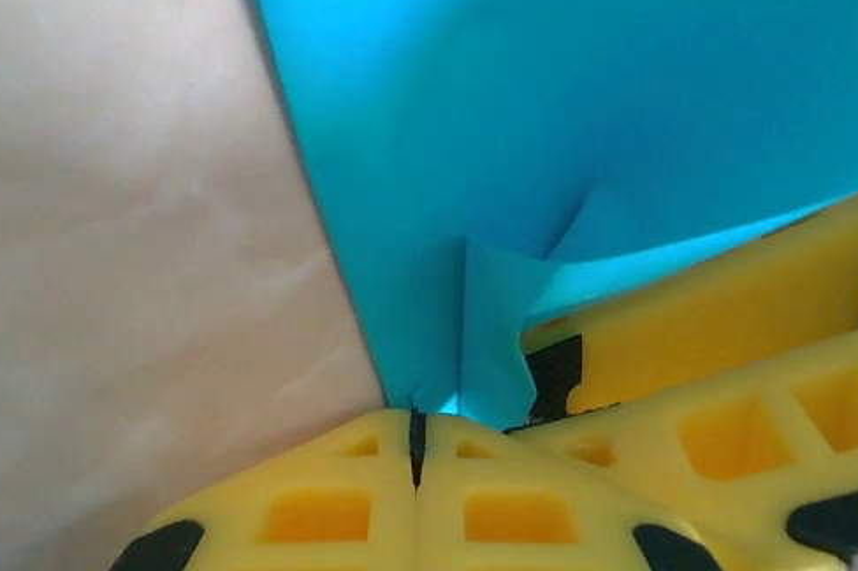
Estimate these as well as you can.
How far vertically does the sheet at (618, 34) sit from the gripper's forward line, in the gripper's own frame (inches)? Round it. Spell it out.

up by two inches

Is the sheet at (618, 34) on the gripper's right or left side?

right

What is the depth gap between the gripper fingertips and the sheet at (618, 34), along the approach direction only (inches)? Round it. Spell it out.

one inch

